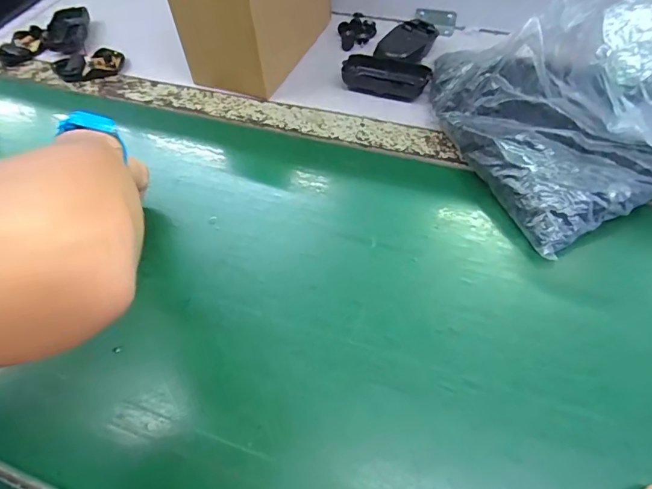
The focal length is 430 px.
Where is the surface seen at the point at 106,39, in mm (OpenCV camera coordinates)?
(-370, -347, 724)

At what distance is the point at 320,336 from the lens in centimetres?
37.2

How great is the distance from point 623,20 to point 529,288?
0.24 metres

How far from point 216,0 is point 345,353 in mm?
406

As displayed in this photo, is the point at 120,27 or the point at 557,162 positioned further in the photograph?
the point at 120,27

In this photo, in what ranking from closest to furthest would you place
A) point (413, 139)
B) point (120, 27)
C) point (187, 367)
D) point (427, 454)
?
point (427, 454)
point (187, 367)
point (413, 139)
point (120, 27)

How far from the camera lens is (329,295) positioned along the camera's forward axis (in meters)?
0.39

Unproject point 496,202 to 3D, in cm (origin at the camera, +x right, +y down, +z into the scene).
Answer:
(17.2, -4.3, 43.2)

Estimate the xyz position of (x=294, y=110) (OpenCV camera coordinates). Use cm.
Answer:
(-3.9, -16.9, 54.0)

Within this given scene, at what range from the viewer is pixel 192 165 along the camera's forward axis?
49.6cm

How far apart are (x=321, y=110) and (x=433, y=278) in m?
0.27

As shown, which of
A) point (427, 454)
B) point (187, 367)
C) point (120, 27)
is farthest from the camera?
point (120, 27)

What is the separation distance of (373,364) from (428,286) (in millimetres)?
85

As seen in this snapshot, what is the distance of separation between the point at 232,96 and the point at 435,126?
0.26 m

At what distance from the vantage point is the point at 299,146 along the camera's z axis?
0.50m

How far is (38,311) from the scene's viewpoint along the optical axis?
17.0 cm

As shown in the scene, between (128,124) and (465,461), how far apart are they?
521 millimetres

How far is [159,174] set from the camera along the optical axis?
0.49 metres

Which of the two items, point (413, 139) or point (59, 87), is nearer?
point (413, 139)

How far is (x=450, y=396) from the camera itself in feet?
1.12

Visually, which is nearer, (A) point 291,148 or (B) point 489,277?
(B) point 489,277

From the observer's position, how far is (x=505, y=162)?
41.3cm

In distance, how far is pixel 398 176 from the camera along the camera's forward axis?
0.45 metres
